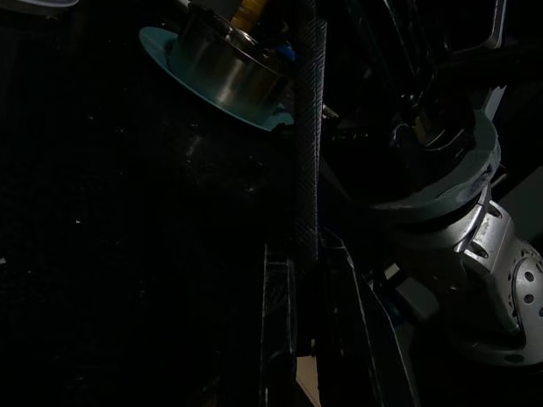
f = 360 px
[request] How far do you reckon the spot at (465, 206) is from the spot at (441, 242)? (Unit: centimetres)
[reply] 2.0 centimetres
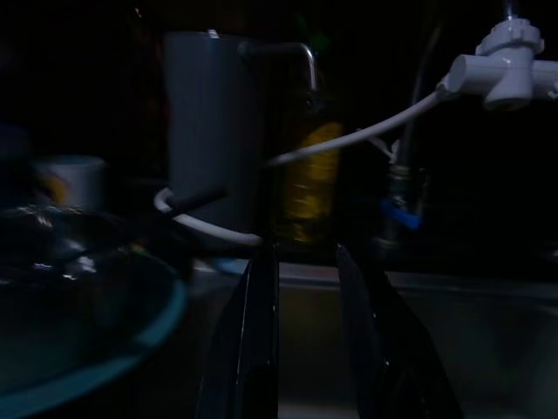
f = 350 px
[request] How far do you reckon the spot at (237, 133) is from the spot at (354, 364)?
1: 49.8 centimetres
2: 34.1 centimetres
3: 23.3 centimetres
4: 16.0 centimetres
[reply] 2
